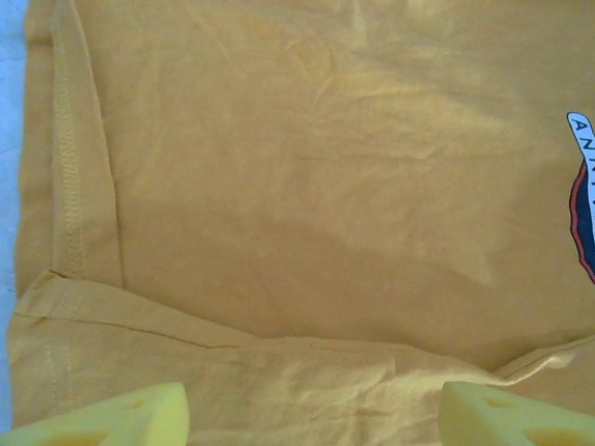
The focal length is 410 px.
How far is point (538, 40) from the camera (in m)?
0.296
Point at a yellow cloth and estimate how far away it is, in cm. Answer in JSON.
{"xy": [333, 180], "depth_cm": 22.7}
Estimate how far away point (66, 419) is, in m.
0.072
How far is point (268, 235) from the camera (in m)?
0.210
